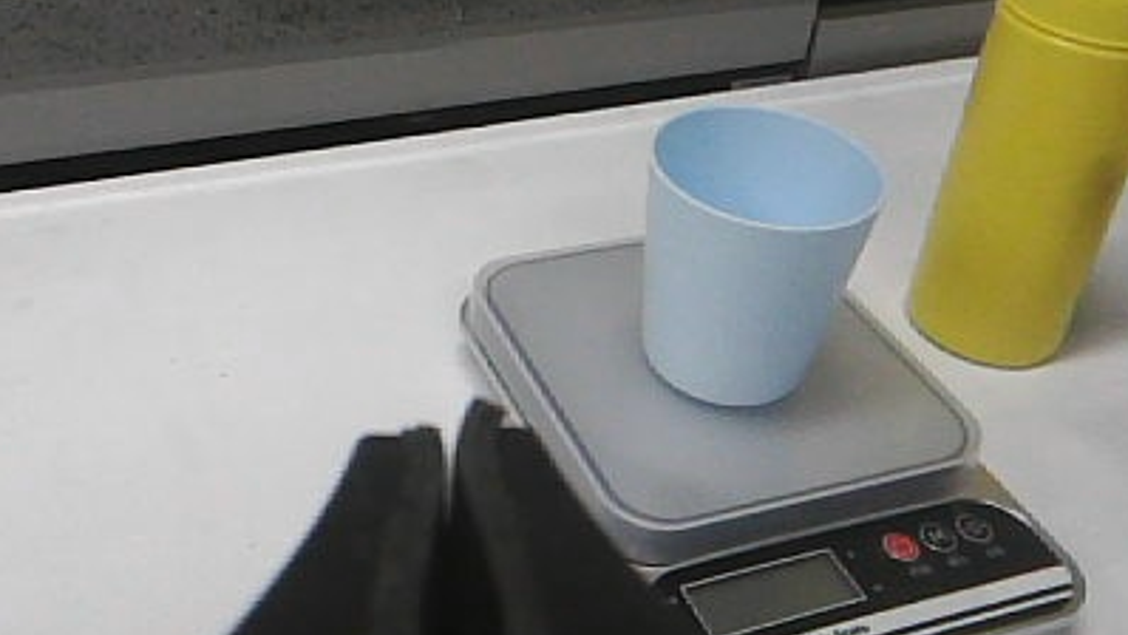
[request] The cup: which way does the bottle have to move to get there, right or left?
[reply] left
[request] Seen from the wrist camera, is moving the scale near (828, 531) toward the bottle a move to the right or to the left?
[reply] right
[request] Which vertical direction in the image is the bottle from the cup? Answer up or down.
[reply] up
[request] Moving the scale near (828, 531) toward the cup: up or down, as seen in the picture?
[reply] up
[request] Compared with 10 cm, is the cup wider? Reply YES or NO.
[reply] NO
